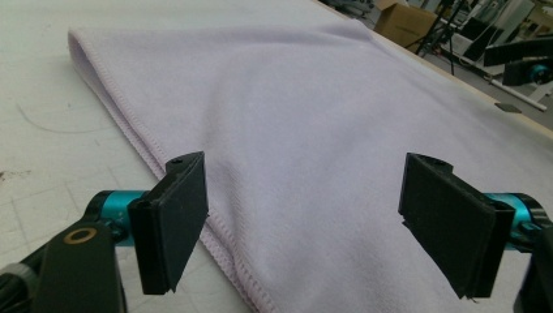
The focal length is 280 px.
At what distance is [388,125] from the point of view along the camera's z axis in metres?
0.27

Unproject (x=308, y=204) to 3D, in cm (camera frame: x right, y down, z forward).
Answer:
(1.9, 2.8, 16.8)

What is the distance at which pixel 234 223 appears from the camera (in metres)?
0.14

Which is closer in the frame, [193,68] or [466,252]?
[466,252]

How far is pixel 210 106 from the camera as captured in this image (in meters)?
0.21

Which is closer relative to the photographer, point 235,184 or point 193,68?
point 235,184

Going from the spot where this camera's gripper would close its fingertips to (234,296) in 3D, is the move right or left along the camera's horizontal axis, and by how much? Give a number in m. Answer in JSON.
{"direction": "left", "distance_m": 0.028}

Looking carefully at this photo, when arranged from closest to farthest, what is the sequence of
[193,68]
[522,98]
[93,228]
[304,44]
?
[93,228], [193,68], [304,44], [522,98]

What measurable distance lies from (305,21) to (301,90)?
220 millimetres

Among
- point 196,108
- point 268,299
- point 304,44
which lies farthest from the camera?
point 304,44

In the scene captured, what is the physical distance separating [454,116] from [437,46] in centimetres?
283.3

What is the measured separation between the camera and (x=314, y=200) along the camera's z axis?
0.17 meters

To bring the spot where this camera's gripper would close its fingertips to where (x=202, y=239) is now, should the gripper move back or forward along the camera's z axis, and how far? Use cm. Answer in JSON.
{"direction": "forward", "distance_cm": 2.1}

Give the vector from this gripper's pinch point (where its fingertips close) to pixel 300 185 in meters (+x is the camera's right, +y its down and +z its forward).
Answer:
(0.005, 0.011, 0.064)

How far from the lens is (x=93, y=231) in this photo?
2.39 inches

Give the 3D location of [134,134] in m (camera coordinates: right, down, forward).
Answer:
(-0.086, -0.013, 0.171)

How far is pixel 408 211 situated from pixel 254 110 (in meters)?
0.15

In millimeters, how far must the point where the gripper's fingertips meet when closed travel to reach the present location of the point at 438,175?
49

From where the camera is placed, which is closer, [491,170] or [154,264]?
[154,264]

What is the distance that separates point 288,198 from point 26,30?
0.791 ft

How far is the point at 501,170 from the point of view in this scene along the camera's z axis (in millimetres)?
264

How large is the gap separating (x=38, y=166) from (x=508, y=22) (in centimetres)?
368.9

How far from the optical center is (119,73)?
0.21 meters

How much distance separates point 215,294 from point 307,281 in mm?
43

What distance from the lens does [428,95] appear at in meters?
0.35

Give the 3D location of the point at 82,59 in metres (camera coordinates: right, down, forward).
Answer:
(-0.139, -0.070, 0.201)

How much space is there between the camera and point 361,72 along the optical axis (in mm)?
344
